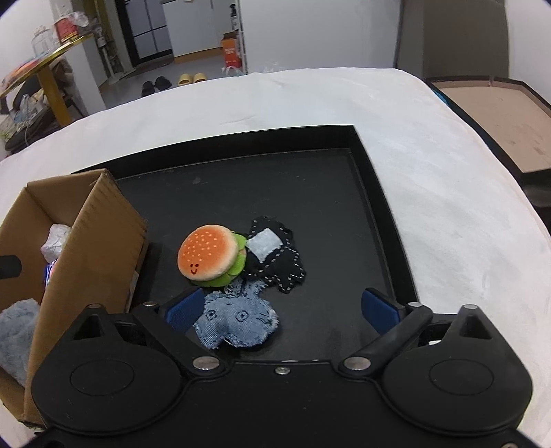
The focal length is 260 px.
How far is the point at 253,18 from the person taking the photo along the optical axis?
3.365 feet

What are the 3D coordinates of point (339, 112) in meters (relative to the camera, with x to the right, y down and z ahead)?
(0.090, -0.183, 0.376)

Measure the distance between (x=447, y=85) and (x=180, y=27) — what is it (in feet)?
8.197

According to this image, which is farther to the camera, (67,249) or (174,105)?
(174,105)

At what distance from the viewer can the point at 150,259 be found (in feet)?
0.750

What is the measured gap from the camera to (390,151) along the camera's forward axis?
30.6 centimetres

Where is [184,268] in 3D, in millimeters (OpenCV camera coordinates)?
(-78, 33, 193)

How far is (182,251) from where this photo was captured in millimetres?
203

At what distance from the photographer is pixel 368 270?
210mm

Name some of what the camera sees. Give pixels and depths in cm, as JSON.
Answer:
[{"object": "cardboard box", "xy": [96, 241], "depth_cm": 14.9}, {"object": "burger plush", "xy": [208, 255], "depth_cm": 18.8}, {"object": "white cloth", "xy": [447, 206], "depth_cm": 24.3}, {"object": "black tray", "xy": [364, 165], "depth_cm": 25.3}]

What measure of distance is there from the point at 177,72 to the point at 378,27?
1.717 meters

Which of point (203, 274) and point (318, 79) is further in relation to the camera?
point (318, 79)

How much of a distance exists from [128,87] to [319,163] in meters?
2.578

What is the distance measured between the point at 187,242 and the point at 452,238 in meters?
0.250

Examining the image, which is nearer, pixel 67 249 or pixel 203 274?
pixel 67 249

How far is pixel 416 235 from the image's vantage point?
0.224 m

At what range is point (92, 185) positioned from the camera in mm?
174

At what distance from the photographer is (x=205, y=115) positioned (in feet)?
1.333
